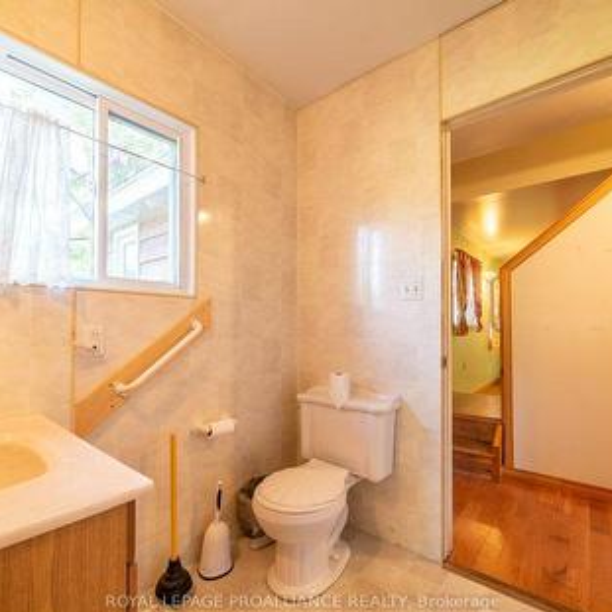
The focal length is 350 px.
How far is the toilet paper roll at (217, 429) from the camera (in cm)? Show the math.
Opposite edges: (198, 434), (237, 422)
Physical span ≈ 18.6 cm
Span in the image = sqrt((237 - 198)^2 + (434 - 422)^2) = 41 px
Depth = focal length * physical span / span in the image = 350 * 18.6 / 41 = 158.8 cm
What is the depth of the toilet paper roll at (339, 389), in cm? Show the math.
Opposite edges: (339, 371), (339, 407)
Physical span ≈ 18.1 cm
Span in the image = 407 - 371 = 36 px
Depth = focal length * physical span / span in the image = 350 * 18.1 / 36 = 176.0 cm
